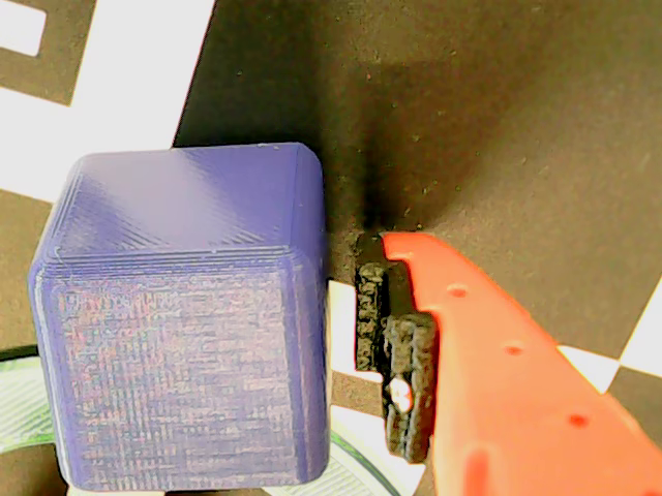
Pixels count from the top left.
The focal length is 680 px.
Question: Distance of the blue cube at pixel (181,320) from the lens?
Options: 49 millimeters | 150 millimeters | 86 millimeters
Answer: 86 millimeters

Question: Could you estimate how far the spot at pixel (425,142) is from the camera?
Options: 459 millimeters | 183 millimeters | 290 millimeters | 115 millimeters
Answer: 115 millimeters

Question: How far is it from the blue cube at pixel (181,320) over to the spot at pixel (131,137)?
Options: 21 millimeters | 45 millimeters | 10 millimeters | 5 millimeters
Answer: 45 millimeters

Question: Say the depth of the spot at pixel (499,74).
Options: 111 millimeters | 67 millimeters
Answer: 111 millimeters

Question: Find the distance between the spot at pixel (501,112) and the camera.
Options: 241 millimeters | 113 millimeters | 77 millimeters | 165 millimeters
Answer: 113 millimeters

